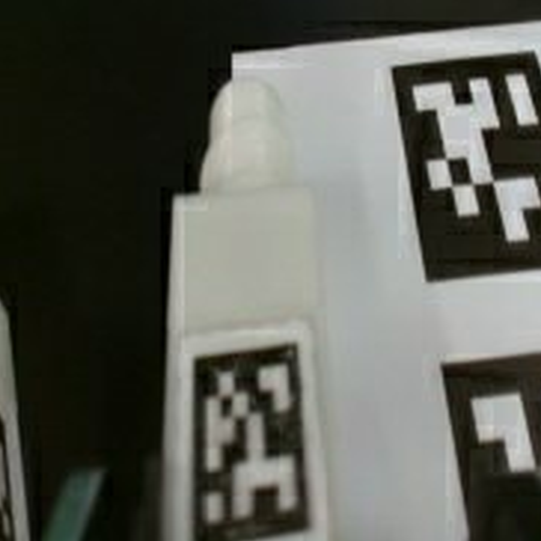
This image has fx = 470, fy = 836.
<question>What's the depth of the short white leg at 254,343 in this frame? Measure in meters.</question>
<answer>Approximately 0.086 meters.</answer>
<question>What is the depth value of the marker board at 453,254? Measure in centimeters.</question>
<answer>Close to 12.7 centimeters.</answer>
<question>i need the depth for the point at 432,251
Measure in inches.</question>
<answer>Approximately 5.0 inches.</answer>
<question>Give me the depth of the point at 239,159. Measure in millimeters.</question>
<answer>The point at 239,159 sits about 105 millimeters away.</answer>
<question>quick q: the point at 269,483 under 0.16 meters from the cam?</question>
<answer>Yes.</answer>
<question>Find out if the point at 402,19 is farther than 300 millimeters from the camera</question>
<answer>No.</answer>
